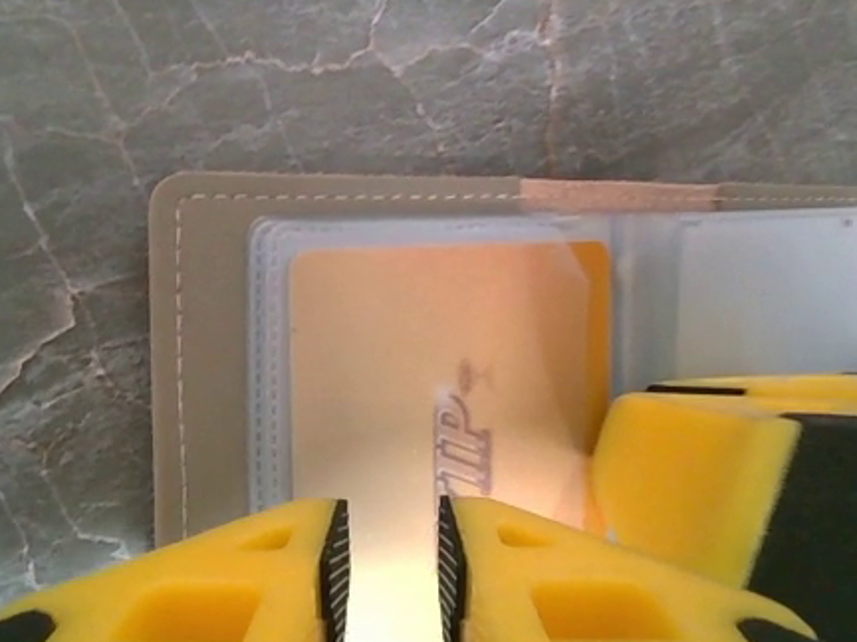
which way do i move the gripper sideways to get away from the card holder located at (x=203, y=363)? Right.
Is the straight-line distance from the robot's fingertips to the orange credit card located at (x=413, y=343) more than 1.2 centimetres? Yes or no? Yes.
